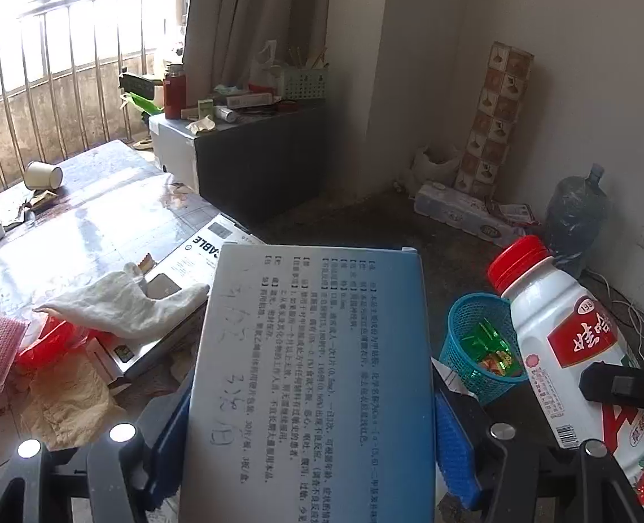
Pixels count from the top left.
- I'd like the distance from the camera to the white rag at (126, 305).
(A) 13.4cm
(B) 52.1cm
(C) 102.6cm
(D) 26.5cm
- D
- Depth reading at the table at (47, 234)?
(A) 80.6cm
(B) 40.9cm
(C) 20.8cm
- B
- what depth is the paper cup at (42, 175) at
(A) 27.1cm
(B) 82.4cm
(C) 56.9cm
(D) 39.3cm
- C
- Estimate how far from the lens the red bag at (49, 342) is.
(A) 23.2cm
(B) 3.2cm
(C) 6.2cm
(D) 12.0cm
- A
- The basket at (481, 347) vs the flat blue-grey carton at (306, 426), which is nearer the lens?
(A) the basket
(B) the flat blue-grey carton
- B
